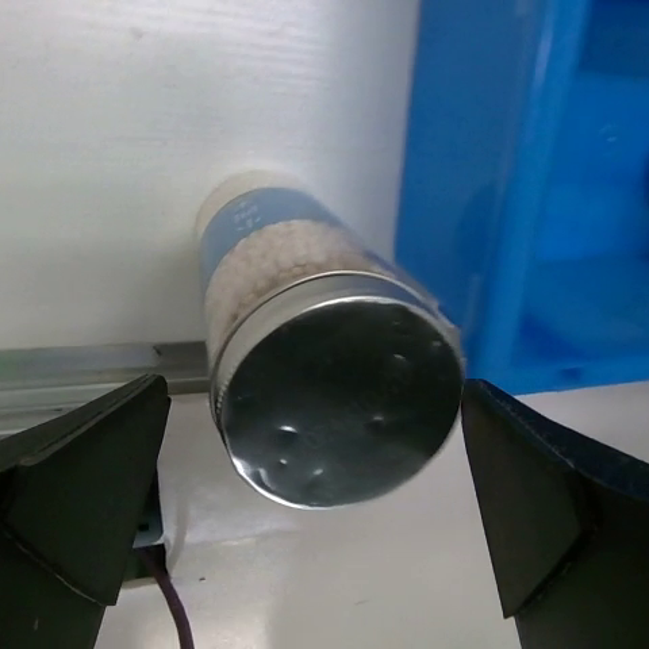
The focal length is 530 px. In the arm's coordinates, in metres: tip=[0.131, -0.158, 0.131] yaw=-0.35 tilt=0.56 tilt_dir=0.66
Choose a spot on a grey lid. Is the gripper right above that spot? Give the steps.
Grey lid: at (338, 379)
Spot straight below the gripper: (311, 389)
Offset right in the image ≈ -0.001 m
Offset up in the image ≈ 0.018 m
Image right, in the arm's axes = (cos(yaw), sin(yaw)) = (cos(-0.35), sin(-0.35)) = (0.939, -0.343)
Image up, in the arm's axes = (-sin(yaw), cos(yaw)) = (0.343, 0.939)
Move = offset right · image right + offset up · image up = -0.001 · (0.939, -0.343) + 0.018 · (0.343, 0.939) = (0.005, 0.017) m
New position = tip + move = (0.131, -0.158) + (0.005, 0.017) = (0.136, -0.141) m
Distance to move = √(0.005² + 0.017²) = 0.018 m
Lined up (within 0.02 m)? 0.018 < 0.02, so yes
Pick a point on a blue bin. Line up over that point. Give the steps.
Blue bin: at (573, 284)
Spot straight below the gripper: (311, 389)
Offset right in the image ≈ 0.151 m
Offset up in the image ≈ -0.010 m, ignoring height (the point only appears above the landing spot because of the viewpoint)
Image right, in the arm's axes = (cos(yaw), sin(yaw)) = (cos(-0.35), sin(-0.35)) = (0.939, -0.343)
Image up, in the arm's axes = (-sin(yaw), cos(yaw)) = (0.343, 0.939)
Move = offset right · image right + offset up · image up = 0.151 · (0.939, -0.343) + (-0.010) · (0.343, 0.939) = (0.138, -0.061) m
New position = tip + move = (0.131, -0.158) + (0.138, -0.061) = (0.269, -0.219) m
Distance to move = √(0.138² + (-0.061)²) = 0.151 m
Already lined up (within 0.02 m)? 0.151 ≥ 0.02, so no
